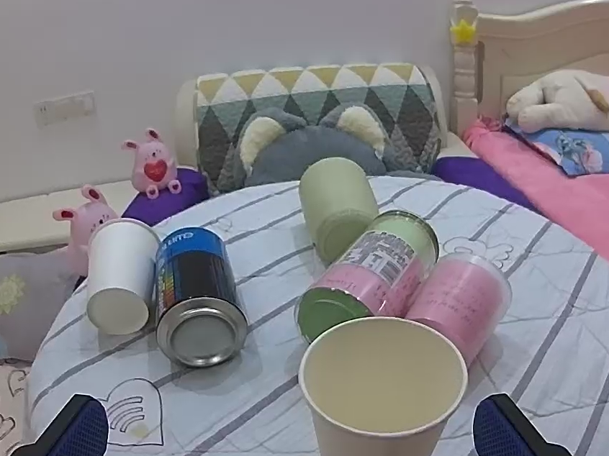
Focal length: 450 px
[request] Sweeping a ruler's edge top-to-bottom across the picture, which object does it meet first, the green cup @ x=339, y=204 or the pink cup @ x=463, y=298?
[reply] The green cup.
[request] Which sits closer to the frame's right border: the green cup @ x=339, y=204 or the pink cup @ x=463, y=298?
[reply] The pink cup.
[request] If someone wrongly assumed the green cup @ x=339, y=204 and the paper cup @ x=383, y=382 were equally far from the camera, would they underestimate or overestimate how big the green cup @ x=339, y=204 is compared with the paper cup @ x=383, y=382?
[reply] Underestimate.
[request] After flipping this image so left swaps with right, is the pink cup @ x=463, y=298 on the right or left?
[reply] Left.
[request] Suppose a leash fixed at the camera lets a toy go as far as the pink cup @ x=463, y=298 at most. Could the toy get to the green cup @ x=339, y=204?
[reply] No.
